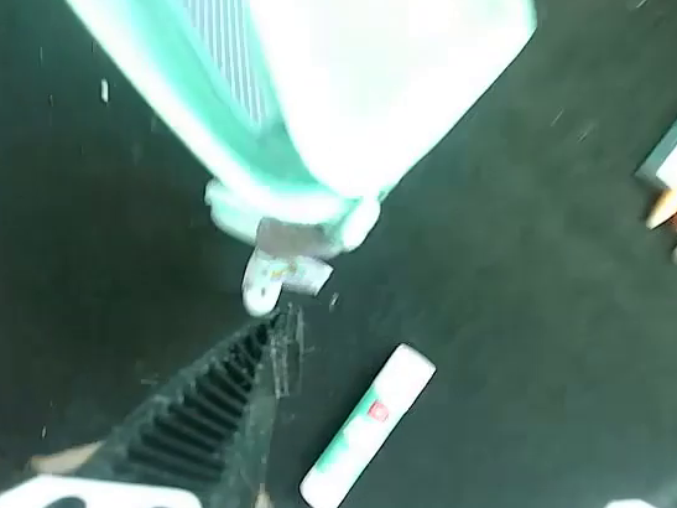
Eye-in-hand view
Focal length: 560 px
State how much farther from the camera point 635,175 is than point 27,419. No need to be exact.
51 mm
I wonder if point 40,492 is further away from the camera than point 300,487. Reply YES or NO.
NO
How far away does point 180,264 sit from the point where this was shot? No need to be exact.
261 mm
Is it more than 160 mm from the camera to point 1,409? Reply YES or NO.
YES
